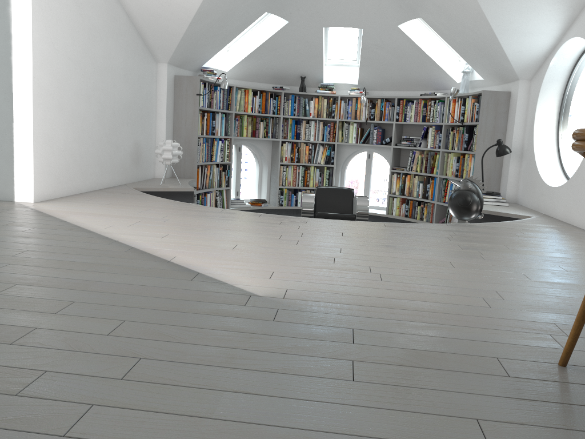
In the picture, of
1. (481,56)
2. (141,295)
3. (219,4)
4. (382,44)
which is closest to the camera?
(141,295)

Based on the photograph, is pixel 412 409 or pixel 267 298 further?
pixel 267 298

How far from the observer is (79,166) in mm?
4755

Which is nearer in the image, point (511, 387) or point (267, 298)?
point (511, 387)

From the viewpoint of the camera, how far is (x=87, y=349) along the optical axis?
1510mm

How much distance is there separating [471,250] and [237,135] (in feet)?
16.8

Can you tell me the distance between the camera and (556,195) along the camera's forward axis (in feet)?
16.6

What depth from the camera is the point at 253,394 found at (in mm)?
1310

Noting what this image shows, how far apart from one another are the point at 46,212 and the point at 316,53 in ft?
17.1

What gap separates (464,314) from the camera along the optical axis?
202 centimetres

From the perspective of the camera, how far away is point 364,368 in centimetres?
149

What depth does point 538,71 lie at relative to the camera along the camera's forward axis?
5800 millimetres

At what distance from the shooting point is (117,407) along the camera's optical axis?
1212 millimetres

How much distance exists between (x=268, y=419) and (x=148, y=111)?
222 inches

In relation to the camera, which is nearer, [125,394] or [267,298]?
[125,394]

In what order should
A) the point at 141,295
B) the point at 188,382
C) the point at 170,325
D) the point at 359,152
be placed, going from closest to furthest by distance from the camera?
the point at 188,382, the point at 170,325, the point at 141,295, the point at 359,152

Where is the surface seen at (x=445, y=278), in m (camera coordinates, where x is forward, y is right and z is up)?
(2.54, 0.77, -0.37)

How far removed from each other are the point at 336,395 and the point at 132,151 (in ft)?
16.8

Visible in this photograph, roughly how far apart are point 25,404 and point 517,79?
6217 millimetres

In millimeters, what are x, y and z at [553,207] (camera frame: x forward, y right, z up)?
(5112, 2633, -35)

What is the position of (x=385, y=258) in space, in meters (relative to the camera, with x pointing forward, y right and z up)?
(2.89, 0.53, -0.31)

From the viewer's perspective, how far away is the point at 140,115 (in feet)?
19.9

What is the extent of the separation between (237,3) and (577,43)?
363 centimetres
